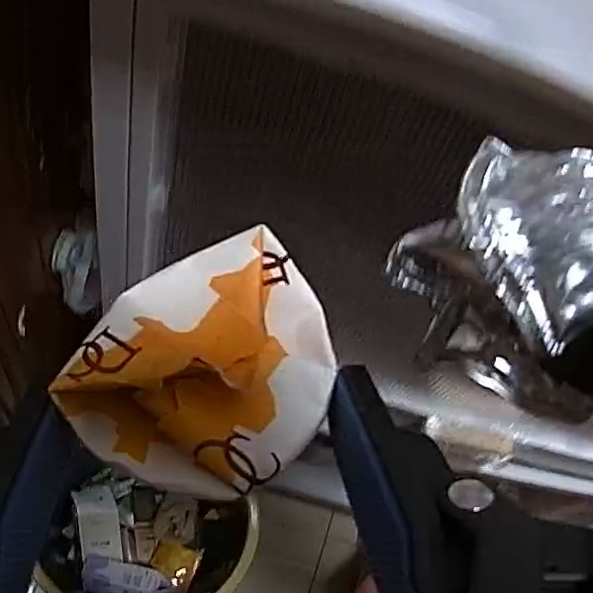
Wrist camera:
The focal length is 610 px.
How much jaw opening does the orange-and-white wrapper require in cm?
5.1 cm, roughly.
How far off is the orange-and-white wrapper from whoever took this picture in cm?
Its depth is about 10.7 cm.
